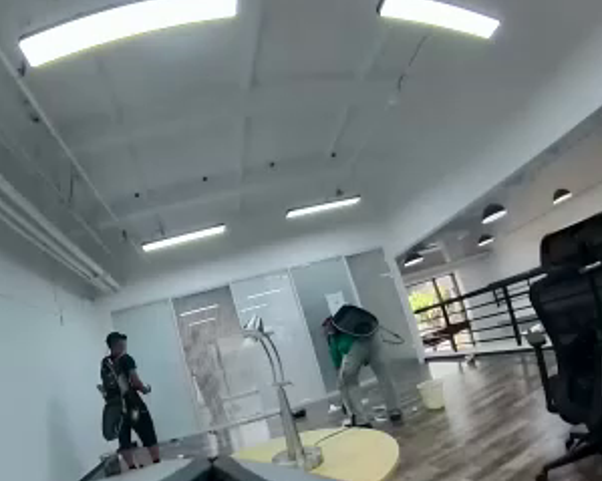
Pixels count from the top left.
measured depth of the round yellow tabletop near 355,455: 0.8 m.
sensor-to-desk lamp near 282,393 distance: 0.8 m.
distance camera to the spot at pixel 385,250: 6.4 m.
